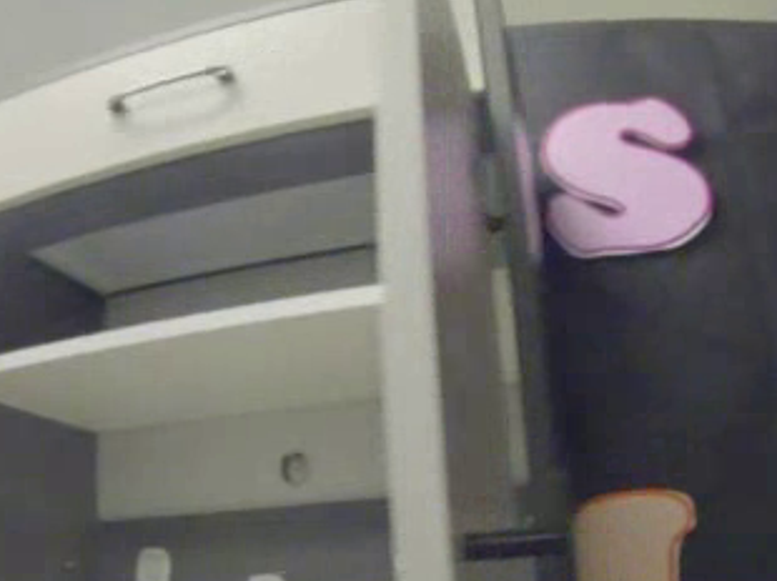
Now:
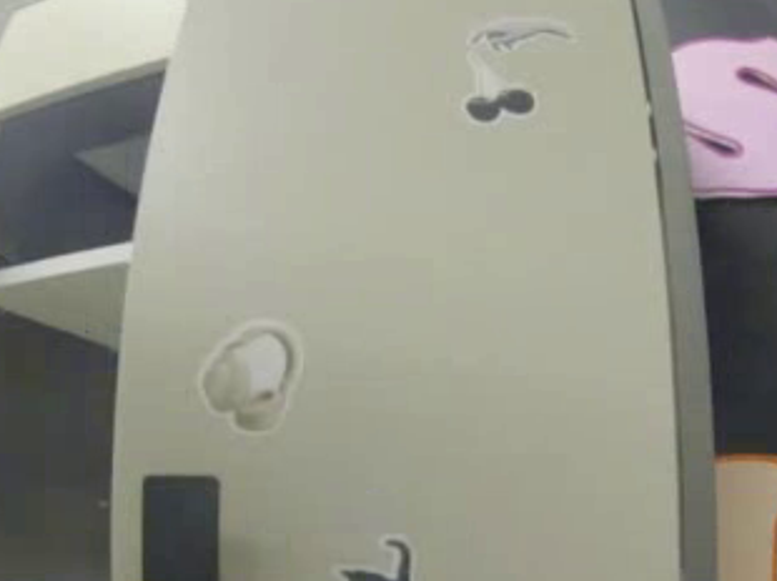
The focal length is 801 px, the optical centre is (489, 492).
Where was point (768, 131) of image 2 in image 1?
[647, 188]
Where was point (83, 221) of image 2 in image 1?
[39, 313]
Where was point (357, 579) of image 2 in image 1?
moved
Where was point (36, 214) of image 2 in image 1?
out of view
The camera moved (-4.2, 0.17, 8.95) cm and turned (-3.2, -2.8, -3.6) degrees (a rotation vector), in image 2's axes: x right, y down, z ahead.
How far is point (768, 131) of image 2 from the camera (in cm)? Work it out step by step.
Match in image 1: (647, 188)
Lens distortion: too large to triangulate
Depth ≈ 73.0 cm
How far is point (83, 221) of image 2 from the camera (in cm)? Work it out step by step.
Match in image 1: (39, 313)
Lens distortion: too large to triangulate
Depth ≈ 62.8 cm
